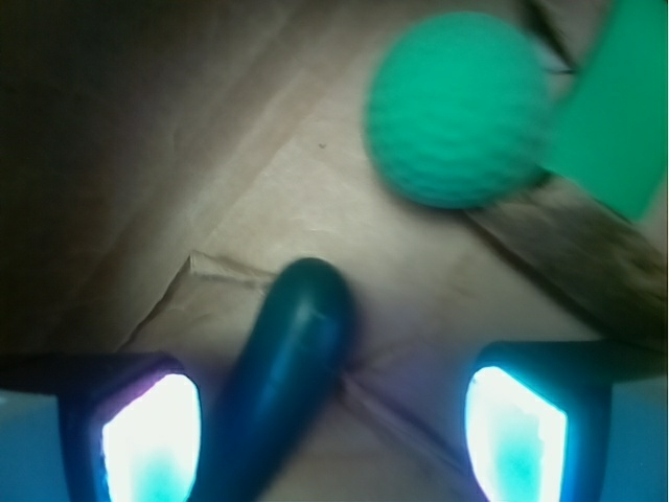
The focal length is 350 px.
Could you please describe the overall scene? The view looks down on a dim, creased brown surface that resembles paper or cardboard, with a few green items lying on it. The two fingers of a gripper enter from the lower corners, and their tips glow with bluish-white light. The image is somewhat blurry, and the upper left is in shadow.
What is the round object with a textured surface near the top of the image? It is a green ball covered in dimples, similar in appearance to a golf ball.
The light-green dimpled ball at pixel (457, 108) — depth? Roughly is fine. 6 cm
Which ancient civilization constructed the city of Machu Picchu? Machu Picchu was constructed by the Inca civilization.
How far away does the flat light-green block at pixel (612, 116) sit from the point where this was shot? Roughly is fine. 7 cm
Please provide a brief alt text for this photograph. Several green objects rest on a creased brown surface in front of a gripper with brightly lit fingertips.
